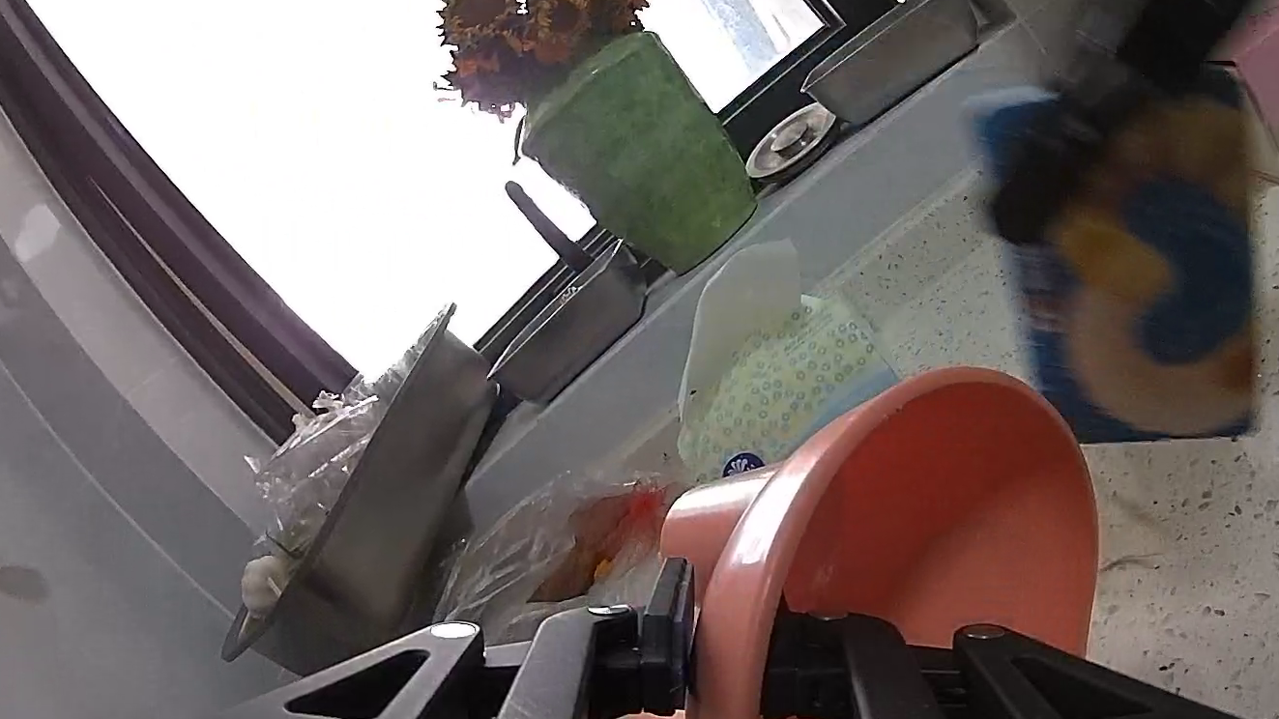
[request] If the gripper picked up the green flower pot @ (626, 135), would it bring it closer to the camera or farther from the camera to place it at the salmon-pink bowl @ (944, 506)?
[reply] closer
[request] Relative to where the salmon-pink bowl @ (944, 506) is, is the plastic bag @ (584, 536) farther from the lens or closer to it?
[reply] farther
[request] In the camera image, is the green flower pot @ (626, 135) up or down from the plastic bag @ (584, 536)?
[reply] up
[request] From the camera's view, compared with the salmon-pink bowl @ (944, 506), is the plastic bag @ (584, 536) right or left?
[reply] left
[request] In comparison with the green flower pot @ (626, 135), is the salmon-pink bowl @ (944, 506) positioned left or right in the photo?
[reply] right
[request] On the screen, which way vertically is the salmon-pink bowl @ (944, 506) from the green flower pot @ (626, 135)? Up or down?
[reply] down
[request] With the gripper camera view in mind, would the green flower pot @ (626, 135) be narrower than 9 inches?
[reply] yes
